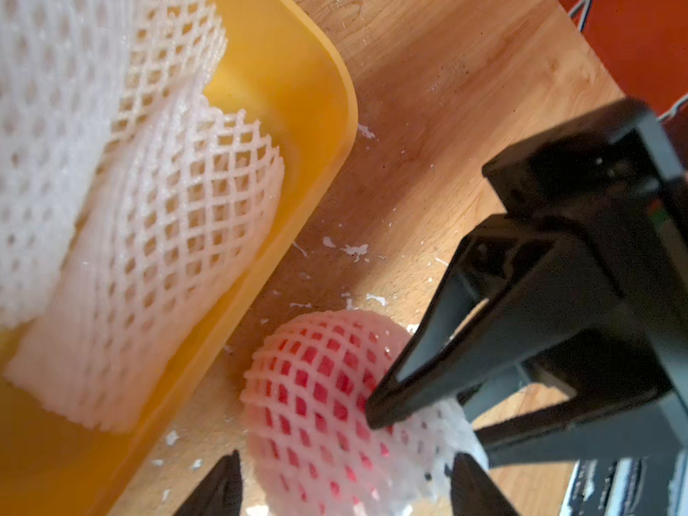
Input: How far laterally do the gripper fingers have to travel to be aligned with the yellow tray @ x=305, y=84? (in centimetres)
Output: Close to 2.3 centimetres to the left.
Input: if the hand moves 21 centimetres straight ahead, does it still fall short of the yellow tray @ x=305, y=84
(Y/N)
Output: N
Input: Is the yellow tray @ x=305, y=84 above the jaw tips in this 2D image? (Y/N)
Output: Y.
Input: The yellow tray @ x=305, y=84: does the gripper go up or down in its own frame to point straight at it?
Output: It's up in the gripper's frame.
